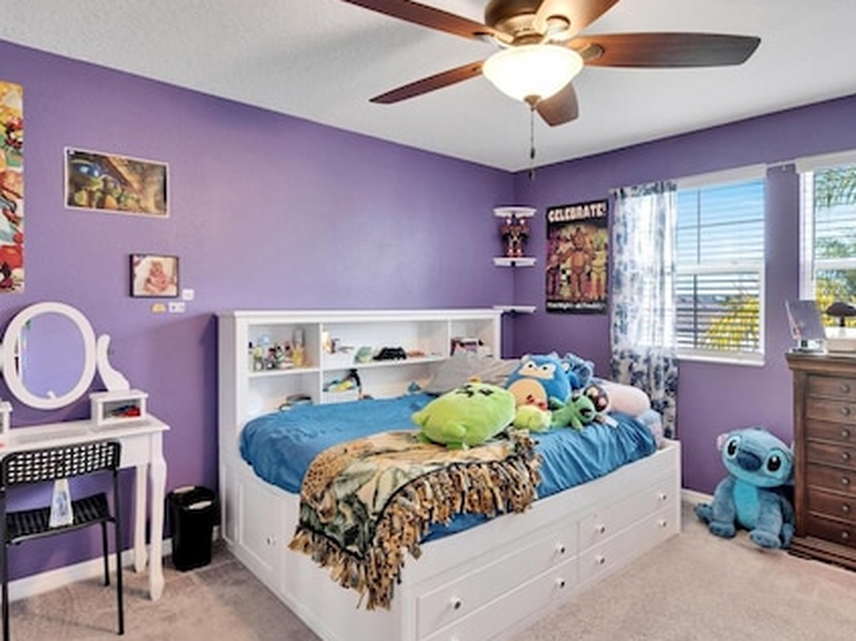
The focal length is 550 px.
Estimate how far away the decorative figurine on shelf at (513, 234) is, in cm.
477.7
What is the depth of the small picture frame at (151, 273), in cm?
297.3
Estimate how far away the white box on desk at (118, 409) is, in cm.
273.2
